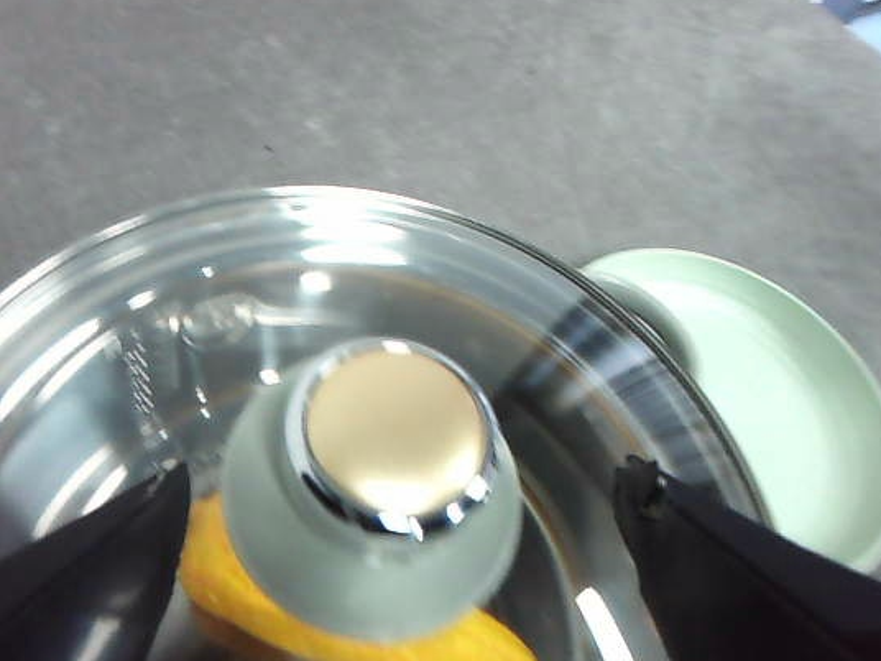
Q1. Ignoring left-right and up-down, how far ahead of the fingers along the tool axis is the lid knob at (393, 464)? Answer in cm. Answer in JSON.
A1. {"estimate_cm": 1.7}

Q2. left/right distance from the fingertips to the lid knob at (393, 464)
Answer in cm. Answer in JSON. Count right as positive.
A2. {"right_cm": -0.2}

